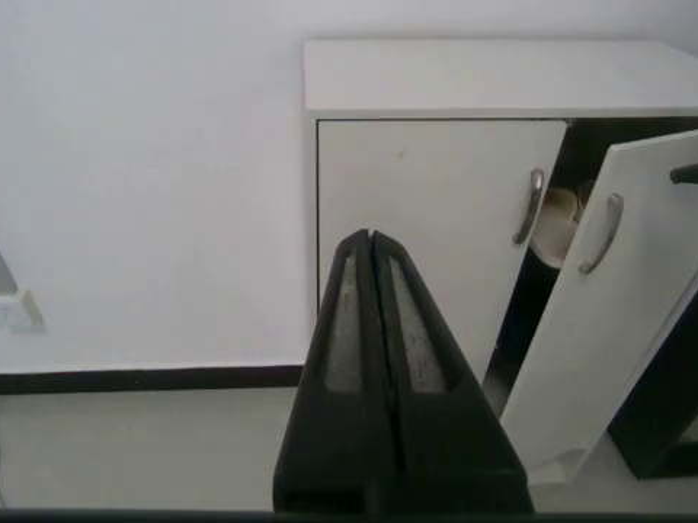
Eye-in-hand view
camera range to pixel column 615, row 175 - 51.5cm
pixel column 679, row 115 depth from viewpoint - 53.8cm
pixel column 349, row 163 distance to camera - 51.6cm
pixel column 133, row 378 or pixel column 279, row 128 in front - Pixel column 279, row 128
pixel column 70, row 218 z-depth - 89.5cm
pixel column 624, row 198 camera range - 54.8cm
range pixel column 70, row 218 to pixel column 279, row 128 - 45.0cm
